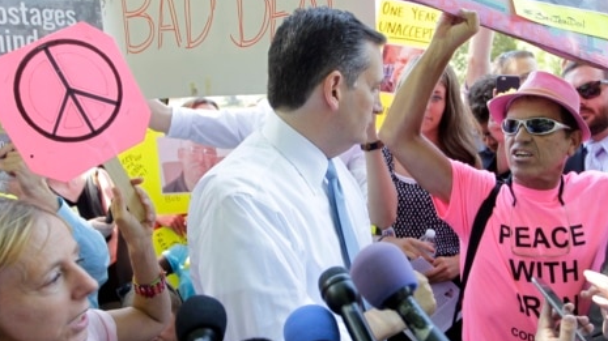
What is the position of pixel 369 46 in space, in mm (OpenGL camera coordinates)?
(195, 369, -2053)

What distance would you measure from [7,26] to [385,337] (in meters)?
1.57

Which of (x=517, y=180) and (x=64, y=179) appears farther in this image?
(x=517, y=180)

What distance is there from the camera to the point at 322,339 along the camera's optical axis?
1.17m

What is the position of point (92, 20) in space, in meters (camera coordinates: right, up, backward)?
(-0.72, 0.51, -2.38)

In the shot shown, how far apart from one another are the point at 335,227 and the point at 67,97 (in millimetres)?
852

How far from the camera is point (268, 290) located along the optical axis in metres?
1.67

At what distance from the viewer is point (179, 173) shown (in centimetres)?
365

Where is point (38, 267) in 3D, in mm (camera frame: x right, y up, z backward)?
(-603, -220, -1587)

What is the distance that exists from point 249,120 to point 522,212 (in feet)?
4.39

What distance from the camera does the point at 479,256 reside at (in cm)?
267

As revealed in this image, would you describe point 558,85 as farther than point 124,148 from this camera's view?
Yes

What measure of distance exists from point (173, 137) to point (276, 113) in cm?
132

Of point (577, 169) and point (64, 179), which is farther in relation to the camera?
point (577, 169)

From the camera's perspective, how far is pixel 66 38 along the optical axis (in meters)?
2.02

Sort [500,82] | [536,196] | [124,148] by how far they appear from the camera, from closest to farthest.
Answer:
1. [124,148]
2. [536,196]
3. [500,82]

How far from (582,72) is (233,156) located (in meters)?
2.42

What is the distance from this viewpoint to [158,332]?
217 cm

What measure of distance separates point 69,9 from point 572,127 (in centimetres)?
196

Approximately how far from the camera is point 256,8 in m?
2.79

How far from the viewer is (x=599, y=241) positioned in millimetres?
2542

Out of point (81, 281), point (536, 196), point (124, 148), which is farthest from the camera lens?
point (536, 196)

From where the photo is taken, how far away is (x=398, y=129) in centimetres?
271
